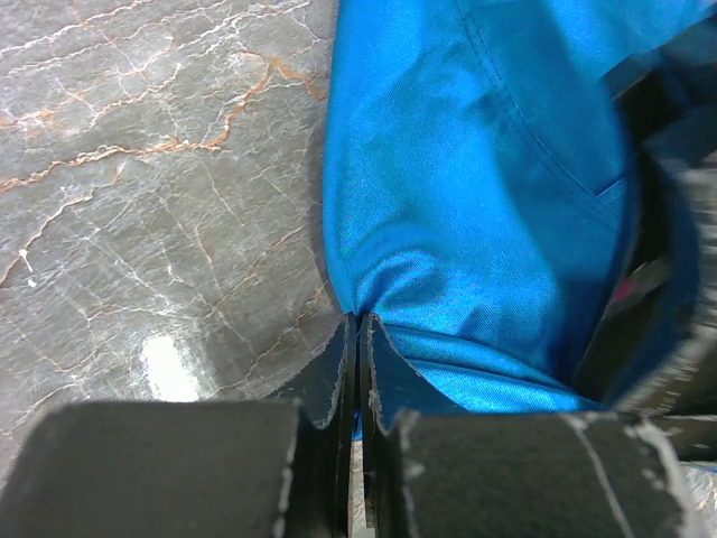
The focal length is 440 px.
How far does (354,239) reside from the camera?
0.499ft

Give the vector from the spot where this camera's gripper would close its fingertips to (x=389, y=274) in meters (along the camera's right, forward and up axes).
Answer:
(0.010, 0.003, 0.017)

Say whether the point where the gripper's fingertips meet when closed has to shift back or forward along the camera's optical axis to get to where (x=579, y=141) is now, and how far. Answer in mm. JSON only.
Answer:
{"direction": "forward", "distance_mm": 25}

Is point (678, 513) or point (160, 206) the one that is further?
point (160, 206)

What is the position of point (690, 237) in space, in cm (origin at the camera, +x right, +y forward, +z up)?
(7.2, 9.6, 0.7)

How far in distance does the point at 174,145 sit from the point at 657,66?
14.3cm

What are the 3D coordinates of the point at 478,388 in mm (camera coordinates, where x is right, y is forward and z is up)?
(41, 156, -42)

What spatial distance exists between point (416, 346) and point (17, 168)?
139 millimetres

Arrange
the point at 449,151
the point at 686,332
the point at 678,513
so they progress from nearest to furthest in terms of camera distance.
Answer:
the point at 678,513, the point at 686,332, the point at 449,151

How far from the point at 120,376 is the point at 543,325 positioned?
0.148 meters

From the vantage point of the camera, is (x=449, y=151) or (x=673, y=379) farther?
(x=449, y=151)

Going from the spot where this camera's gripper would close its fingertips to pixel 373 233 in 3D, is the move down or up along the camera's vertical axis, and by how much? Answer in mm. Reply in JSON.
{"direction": "up", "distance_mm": 32}

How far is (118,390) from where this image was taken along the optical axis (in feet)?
0.449

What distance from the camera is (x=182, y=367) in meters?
0.142

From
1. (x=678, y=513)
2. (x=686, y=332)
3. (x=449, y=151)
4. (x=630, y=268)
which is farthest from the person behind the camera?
(x=449, y=151)

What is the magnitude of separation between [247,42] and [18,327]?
118 mm

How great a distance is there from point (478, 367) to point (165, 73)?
0.487ft

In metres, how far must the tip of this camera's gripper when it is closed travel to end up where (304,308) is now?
0.020

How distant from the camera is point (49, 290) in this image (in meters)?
0.134

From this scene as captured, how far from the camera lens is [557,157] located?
17.4cm

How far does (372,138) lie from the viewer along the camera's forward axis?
15.5cm

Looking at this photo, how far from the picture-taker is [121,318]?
0.453 feet

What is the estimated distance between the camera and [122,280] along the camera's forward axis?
13.9cm

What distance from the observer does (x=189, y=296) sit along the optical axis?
0.144m

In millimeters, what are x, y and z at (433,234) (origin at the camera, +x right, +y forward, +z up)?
(25, 158, 13)

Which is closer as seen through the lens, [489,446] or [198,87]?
[489,446]

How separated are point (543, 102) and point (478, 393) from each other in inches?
4.56
